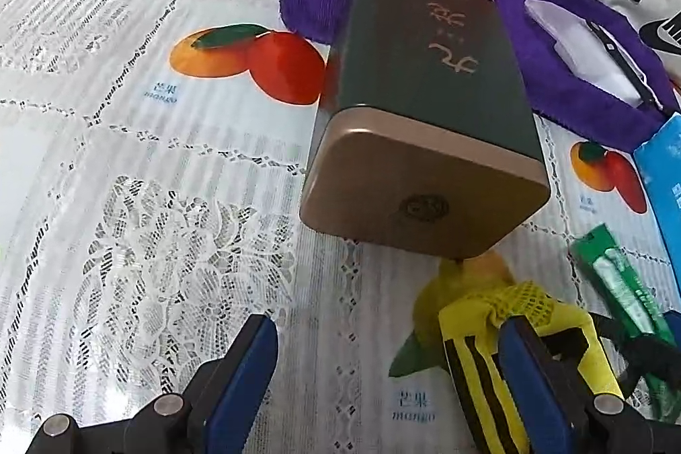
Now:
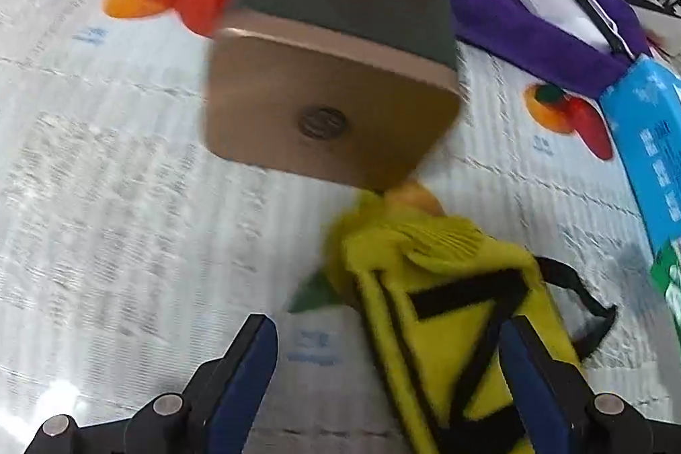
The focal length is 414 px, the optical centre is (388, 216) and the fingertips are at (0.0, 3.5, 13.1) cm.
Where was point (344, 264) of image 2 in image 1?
[441, 334]
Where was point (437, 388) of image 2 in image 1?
[519, 435]
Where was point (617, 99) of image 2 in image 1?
[650, 154]
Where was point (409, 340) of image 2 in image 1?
[494, 396]
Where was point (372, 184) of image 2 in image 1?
[454, 255]
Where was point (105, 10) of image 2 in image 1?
[173, 65]
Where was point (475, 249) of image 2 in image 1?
[547, 314]
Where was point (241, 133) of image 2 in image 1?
[346, 214]
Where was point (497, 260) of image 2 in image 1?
[565, 322]
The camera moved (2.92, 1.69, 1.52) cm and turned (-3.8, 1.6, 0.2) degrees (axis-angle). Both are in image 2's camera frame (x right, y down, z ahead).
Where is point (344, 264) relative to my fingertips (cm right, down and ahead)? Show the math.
Same point in image 1: (441, 334)
Lens distortion: small
Without the rotation = (441, 334) rotated by (3.8, -1.6, -0.2) degrees = (429, 304)
Shift in x = 429 - 344 = 85 px
Pixels from centre = 429 - 388 = 41 px
Depth = (focal length * move right - pixels from centre * move ahead) / shift = (414 * 2.92 - 41 * 1.52) / 85 = (1208.88 - 62.32) / 85 = 1146.56 / 85 = 13.5 cm
Right of the camera = (x - centre x) * depth / focal length = (344 - 388) * 13.5 / 414 = -1.4 cm
Down from the camera = (y - centre y) * depth / focal length = (264 - 216) * 13.5 / 414 = 1.6 cm
From the fingertips = (right, down, depth) - fingertips = (-1.4, 1.6, 13.5) - (0.0, 3.5, 13.1) = (-1.4, -1.9, 0.4) cm
Between the fingers? maybe
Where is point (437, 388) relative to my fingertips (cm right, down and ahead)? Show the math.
Same point in image 1: (519, 435)
Lens distortion: too large to triangulate
Depth by eye ≈ 12.1 cm
Right of the camera ≈ 1.5 cm
Down from the camera ≈ 5.4 cm
From the fingertips = (right, down, depth) - fingertips = (1.5, 5.4, 12.1) - (0.0, 3.5, 13.1) = (1.5, 1.9, -1.0) cm
Between the fingers? maybe
